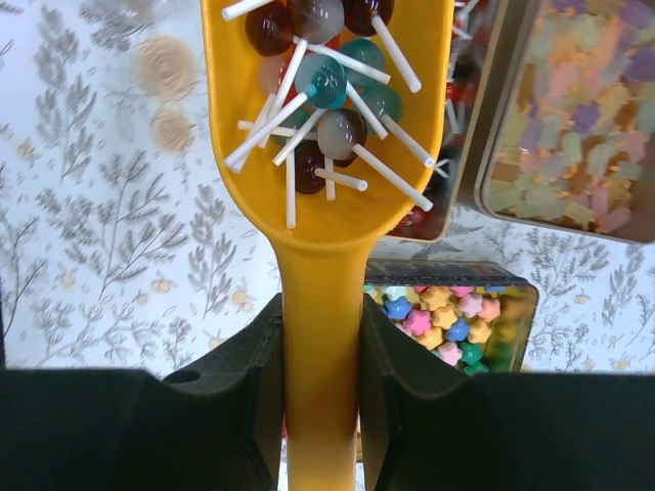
1. Find the depth of the orange scoop at (328,206). Tell me briefly.
I'd estimate 116mm.
2. Say the depth of the point at (307,362). Tell me briefly.
Roughly 112mm from the viewpoint.
3. Tell me which of the point at (160,106) and the point at (382,403) sits nearer to the lens. Tell me briefly.
Should be the point at (382,403).
4. Say how far the point at (345,306) is from the orange scoop at (328,206). Tell me briefly.
About 29mm.
5. What's the range from the camera to the point at (552,219)? Tell me briefly.
360mm from the camera.
